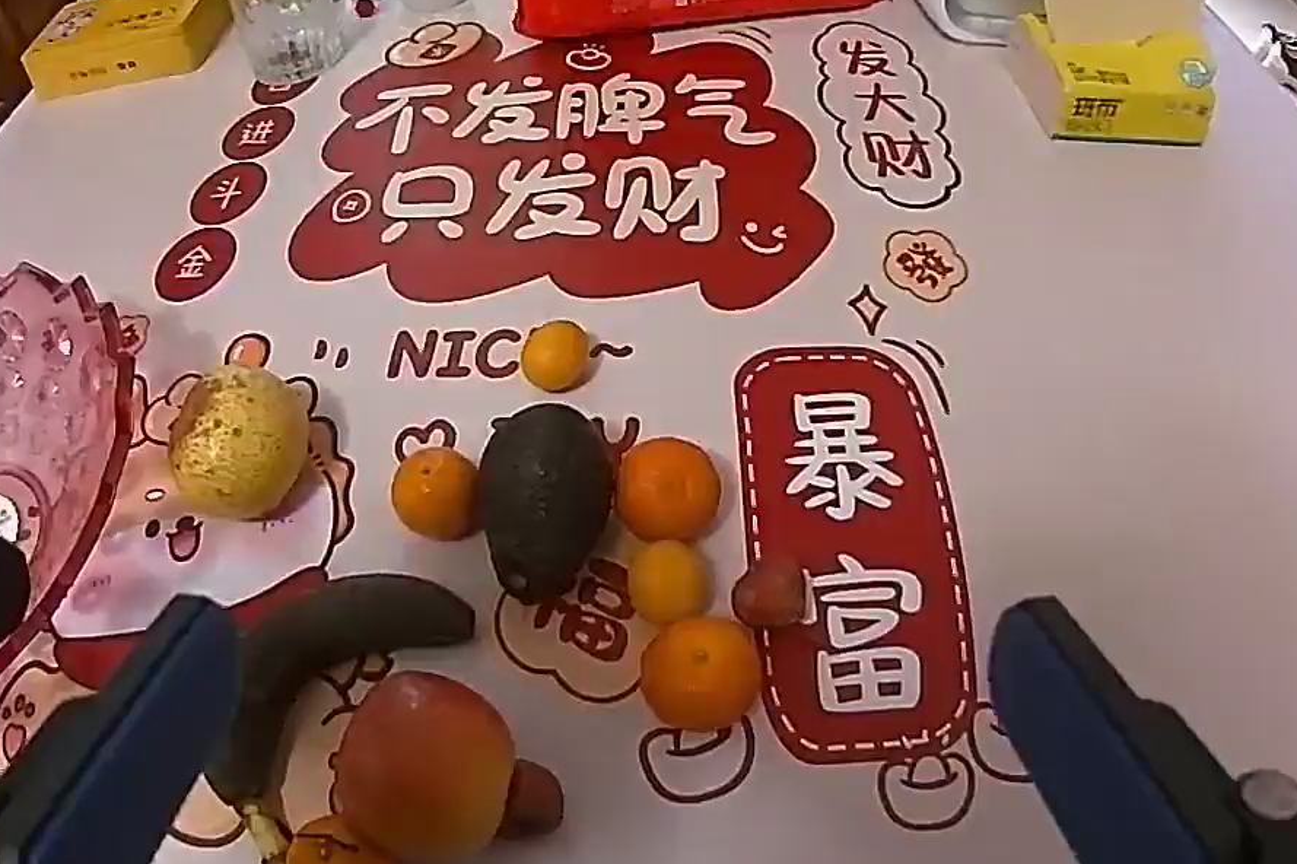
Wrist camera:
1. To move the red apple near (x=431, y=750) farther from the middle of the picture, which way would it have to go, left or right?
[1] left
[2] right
[1]
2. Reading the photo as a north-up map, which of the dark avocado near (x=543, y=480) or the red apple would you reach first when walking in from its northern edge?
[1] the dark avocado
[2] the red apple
[1]
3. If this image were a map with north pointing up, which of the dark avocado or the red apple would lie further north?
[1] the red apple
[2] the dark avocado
[2]
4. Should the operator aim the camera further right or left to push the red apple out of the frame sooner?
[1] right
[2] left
[1]
